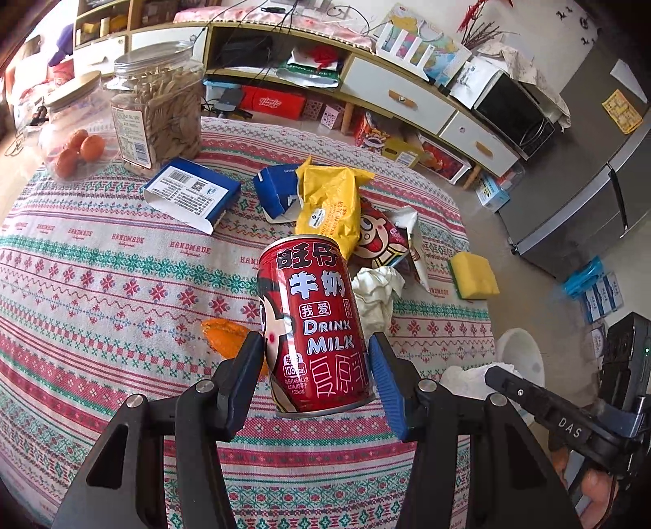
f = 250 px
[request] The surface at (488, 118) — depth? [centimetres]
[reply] It's 73.8 cm away.
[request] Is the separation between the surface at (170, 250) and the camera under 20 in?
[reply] yes
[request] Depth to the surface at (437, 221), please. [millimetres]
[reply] Around 366 mm.
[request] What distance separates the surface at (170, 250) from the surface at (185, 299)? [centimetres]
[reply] approx 5.3 cm
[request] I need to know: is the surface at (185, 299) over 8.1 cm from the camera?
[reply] yes
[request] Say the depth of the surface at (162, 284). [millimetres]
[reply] About 191 mm from the camera.
